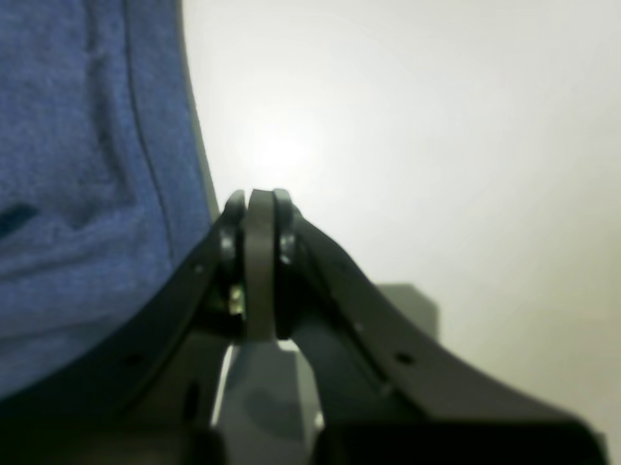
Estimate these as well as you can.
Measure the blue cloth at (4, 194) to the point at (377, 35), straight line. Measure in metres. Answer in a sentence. The straight-line distance between the blue cloth at (4, 194) and the point at (377, 35) is 0.140 m.
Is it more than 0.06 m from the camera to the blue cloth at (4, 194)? yes
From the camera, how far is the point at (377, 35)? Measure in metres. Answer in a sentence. The z-distance from the camera to the point at (377, 35) is 0.122 m.
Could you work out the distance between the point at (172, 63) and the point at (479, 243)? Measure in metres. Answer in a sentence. The real-world distance between the point at (172, 63) and the point at (479, 243) is approximately 0.121 m.
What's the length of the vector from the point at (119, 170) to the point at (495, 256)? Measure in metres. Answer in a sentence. Measured in 3D, the distance from the point at (119, 170) to the point at (495, 256) is 0.131 m.
